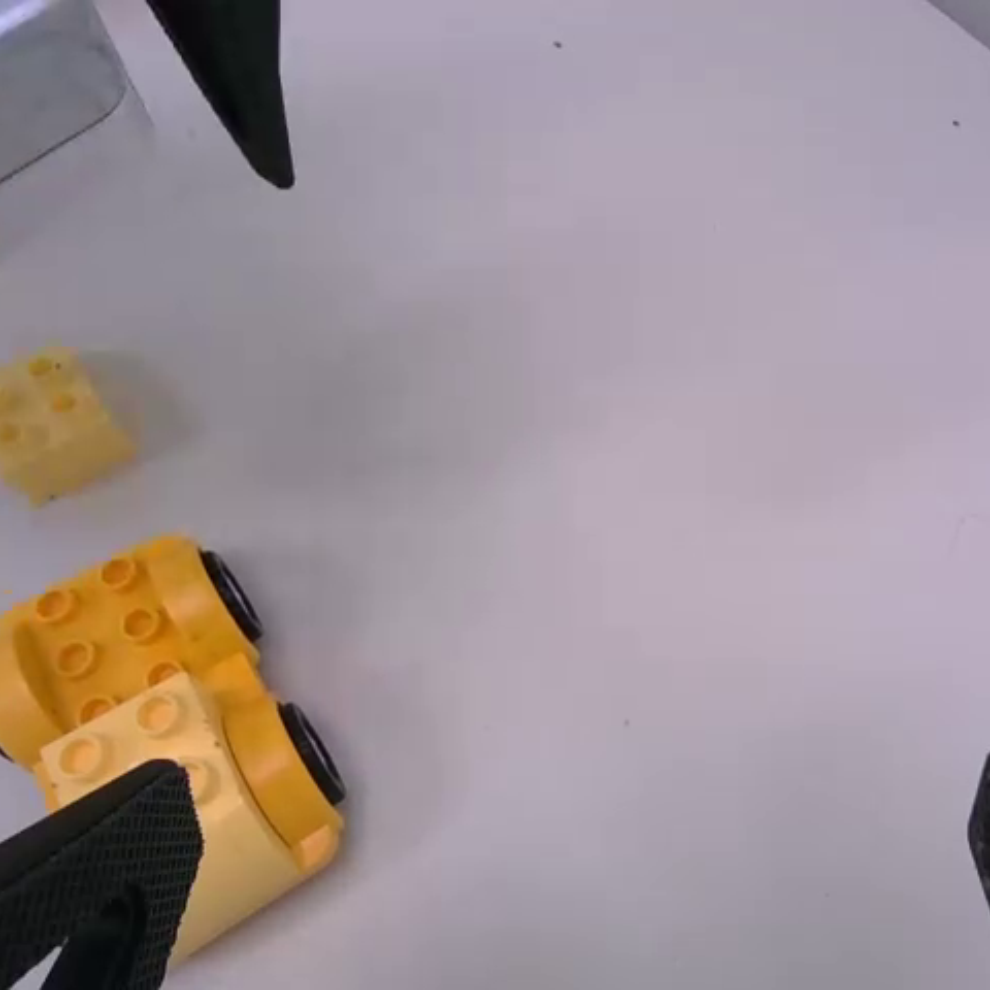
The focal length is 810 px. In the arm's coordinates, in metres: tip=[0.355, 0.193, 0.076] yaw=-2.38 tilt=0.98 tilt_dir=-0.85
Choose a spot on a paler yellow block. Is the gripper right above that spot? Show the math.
Paler yellow block: at (40, 417)
Spot straight below the gripper: (556, 889)
Gap right in the picture ≈ -0.146 m
Gap up in the picture ≈ 0.117 m
Picture right, in the arm's axes = (cos(yaw), sin(yaw)) = (cos(-2.38), sin(-2.38)) = (-0.724, -0.690)
Picture up, in the arm's axes = (-sin(yaw), cos(yaw)) = (0.690, -0.724)
Move = gap right * picture right + gap up * picture up = -0.146 * (-0.724, -0.690) + 0.117 * (0.690, -0.724) = (0.186, 0.016) m
Goal = tip + move = (0.355, 0.193) + (0.186, 0.016) = (0.541, 0.209) m
Distance to move = sqrt(0.186^2 + 0.016^2) = 0.187 m
Lined up (within 0.02 m)? 0.187 >= 0.02, so no
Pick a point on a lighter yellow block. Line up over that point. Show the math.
Lighter yellow block: at (172, 720)
Spot straight below the gripper: (556, 889)
Gap right in the picture ≈ -0.082 m
Gap up in the picture ≈ 0.028 m
Picture right, in the arm's axes = (cos(yaw), sin(yaw)) = (cos(-2.38), sin(-2.38)) = (-0.724, -0.690)
Picture up, in the arm's axes = (-sin(yaw), cos(yaw)) = (0.690, -0.724)
Move = gap right * picture right + gap up * picture up = -0.082 * (-0.724, -0.690) + 0.028 * (0.690, -0.724) = (0.079, 0.036) m
Goal = tip + move = (0.355, 0.193) + (0.079, 0.036) = (0.434, 0.229) m
Distance to move = sqrt(0.079^2 + 0.036^2) = 0.087 m
Lined up before the move (within 0.02 m)? 0.087 >= 0.02, so no
